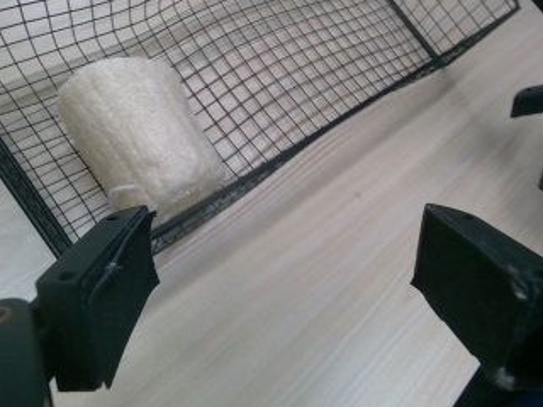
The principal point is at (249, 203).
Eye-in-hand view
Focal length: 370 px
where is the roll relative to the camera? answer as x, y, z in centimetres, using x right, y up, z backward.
(-5.1, 2.9, -17.1)
